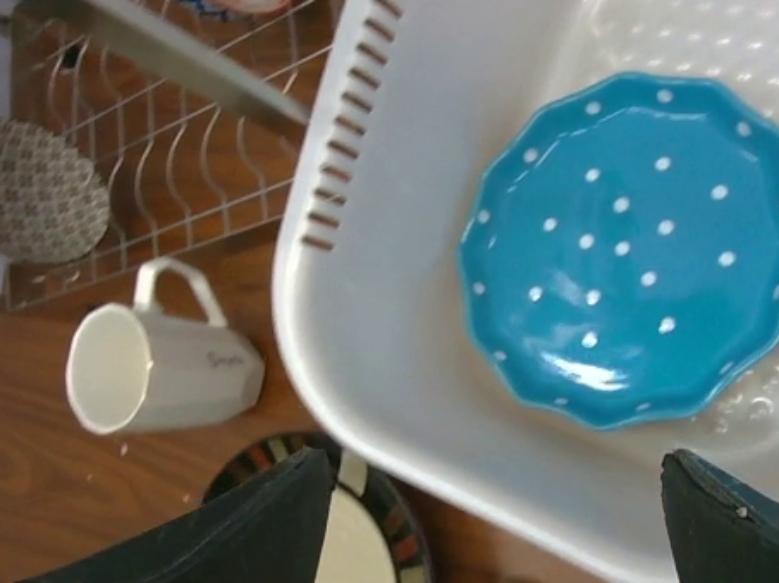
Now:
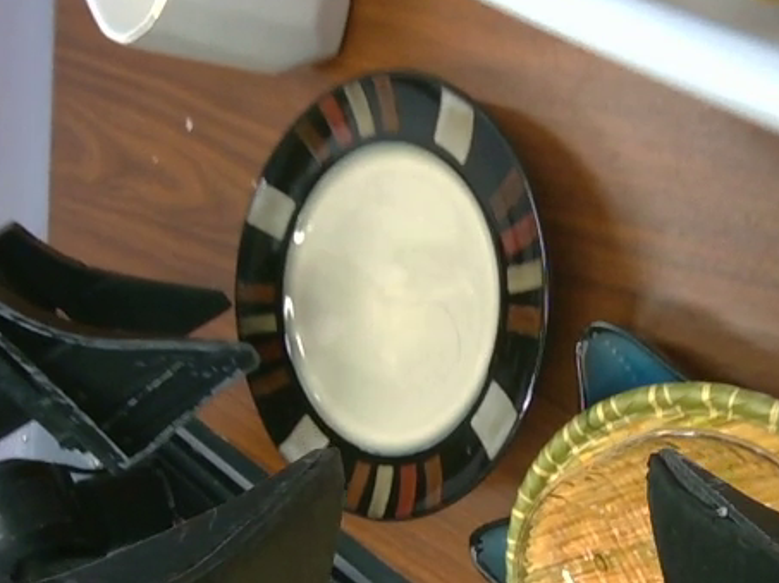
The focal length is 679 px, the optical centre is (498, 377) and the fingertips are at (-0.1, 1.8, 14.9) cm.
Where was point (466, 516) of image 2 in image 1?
out of view
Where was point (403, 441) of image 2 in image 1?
out of view
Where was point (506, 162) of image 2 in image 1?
[392, 497]
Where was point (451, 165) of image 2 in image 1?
[353, 495]
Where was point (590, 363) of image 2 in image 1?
out of view
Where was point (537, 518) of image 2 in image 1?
out of view
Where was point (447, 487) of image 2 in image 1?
out of view
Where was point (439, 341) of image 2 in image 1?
out of view
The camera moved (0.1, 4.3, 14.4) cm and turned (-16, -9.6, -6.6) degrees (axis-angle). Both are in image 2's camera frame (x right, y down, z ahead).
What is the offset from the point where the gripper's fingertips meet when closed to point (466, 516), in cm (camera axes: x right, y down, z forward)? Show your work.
Match in image 1: out of view, so can't triangulate
Depth: about 38.6 cm
Right of the camera = (x - centre x) * depth / focal length = (466 - 498) * 38.6 / 679 = -1.8 cm
Down from the camera = (y - centre y) * depth / focal length = (516 - 377) * 38.6 / 679 = 7.9 cm
Offset = (right, down, depth) - fingertips = (-1.8, 7.9, 38.6) - (-0.1, 1.8, 14.9) = (-1.7, 6.1, 23.7) cm
Between the fingers? no
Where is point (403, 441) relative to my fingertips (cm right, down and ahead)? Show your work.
Match in image 1: out of view, so can't triangulate
Depth: about 35.1 cm
Right of the camera = (x - centre x) * depth / focal length = (403 - 498) * 35.1 / 679 = -4.9 cm
Down from the camera = (y - centre y) * depth / focal length = (441 - 377) * 35.1 / 679 = 3.3 cm
Offset = (right, down, depth) - fingertips = (-4.9, 3.3, 35.1) - (-0.1, 1.8, 14.9) = (-4.8, 1.5, 20.2) cm
Between the fingers? no
